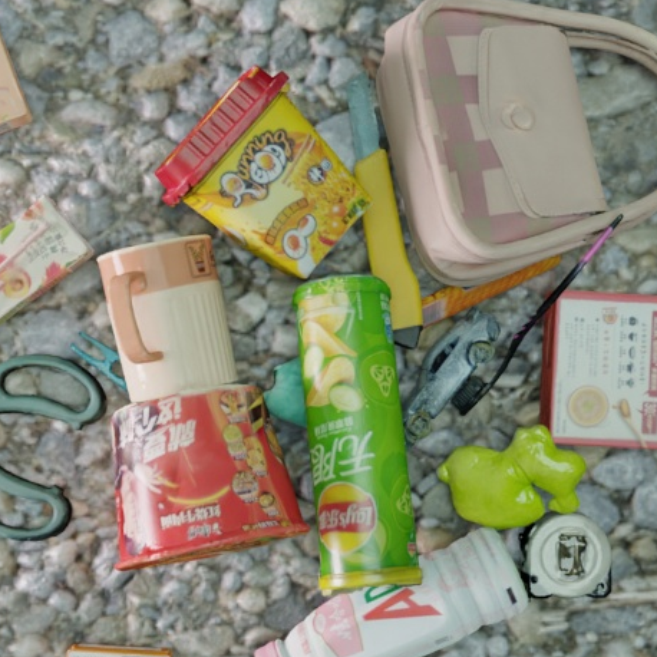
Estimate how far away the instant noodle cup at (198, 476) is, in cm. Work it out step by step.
Opposite edges: (116, 564), (309, 527)
Actual span across the view ≈ 13.7 cm
Apparent span = sqrt((309 - 116)^2 + (564 - 527)^2) = 197 px
Focal length ≈ 1320 px
Distance from the camera = focal length * actual span / apparent span = 1320 * 13.7 / 197 = 91.8 cm
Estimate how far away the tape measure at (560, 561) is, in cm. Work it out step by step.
Opposite edges: (522, 555), (612, 555)
Actual span across the view ≈ 6.6 cm
Apparent span = 612 - 522 = 90 px
Distance from the camera = focal length * actual span / apparent span = 1320 * 6.6 / 90 = 96.8 cm
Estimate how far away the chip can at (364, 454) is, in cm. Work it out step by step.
Opposite edges: (336, 274), (370, 586)
Actual span across the view ≈ 21.8 cm
Apparent span = sqrt((370 - 336)^2 + (586 - 274)^2) = 314 px
Distance from the camera = focal length * actual span / apparent span = 1320 * 21.8 / 314 = 91.6 cm
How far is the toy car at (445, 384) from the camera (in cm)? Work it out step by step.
Opposite edges: (496, 319), (404, 431)
Actual span across the view ≈ 10.5 cm
Apparent span = sqrt((496 - 404)^2 + (431 - 319)^2) = 145 px
Distance from the camera = focal length * actual span / apparent span = 1320 * 10.5 / 145 = 95.6 cm
